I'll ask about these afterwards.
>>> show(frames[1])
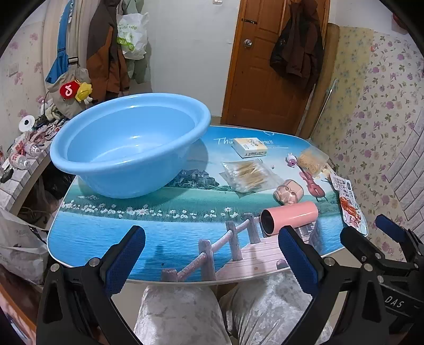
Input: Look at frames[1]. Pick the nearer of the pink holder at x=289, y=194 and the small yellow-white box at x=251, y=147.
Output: the pink holder
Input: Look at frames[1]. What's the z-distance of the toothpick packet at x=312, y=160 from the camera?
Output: 327 millimeters
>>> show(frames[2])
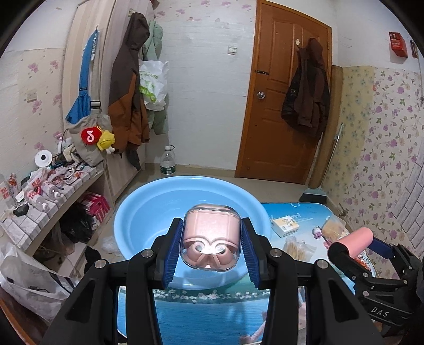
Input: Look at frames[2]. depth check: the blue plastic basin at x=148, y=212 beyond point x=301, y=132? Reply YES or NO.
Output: NO
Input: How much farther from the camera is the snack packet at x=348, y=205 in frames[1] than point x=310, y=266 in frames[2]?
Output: 179 millimeters
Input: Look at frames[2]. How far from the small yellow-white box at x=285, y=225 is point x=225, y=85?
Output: 1391 millimeters
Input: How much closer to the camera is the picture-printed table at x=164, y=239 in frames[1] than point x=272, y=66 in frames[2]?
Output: 1019 millimeters
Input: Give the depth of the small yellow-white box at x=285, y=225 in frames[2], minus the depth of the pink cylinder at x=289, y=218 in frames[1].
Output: 163 millimeters
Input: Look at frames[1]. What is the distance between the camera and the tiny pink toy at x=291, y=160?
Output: 317 millimeters
